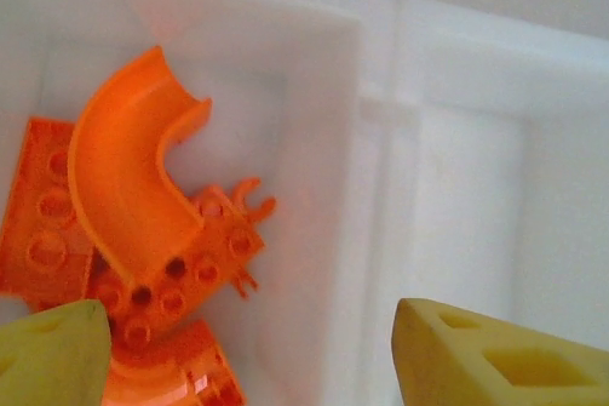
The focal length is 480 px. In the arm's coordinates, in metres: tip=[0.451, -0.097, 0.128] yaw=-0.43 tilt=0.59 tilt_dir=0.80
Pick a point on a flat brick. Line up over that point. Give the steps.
Flat brick: pixel (40, 227)
Spot straight below the gripper: (201, 266)
Error right in the picture ≈ -0.056 m
Error up in the picture ≈ 0.016 m
Picture right, in the arm's axes = (cos(yaw), sin(yaw)) = (cos(-0.43), sin(-0.43)) = (0.909, -0.417)
Picture up, in the arm's axes = (-sin(yaw), cos(yaw)) = (0.417, 0.909)
Move = error right * picture right + error up * picture up = -0.056 * (0.909, -0.417) + 0.016 * (0.417, 0.909) = (-0.044, 0.038) m
Goal = tip + move = (0.451, -0.097) + (-0.044, 0.038) = (0.407, -0.059) m
Distance to move = sqrt((-0.044)^2 + 0.038^2) = 0.058 m
Lined up before moving (within 0.02 m)? 0.058 >= 0.02, so no
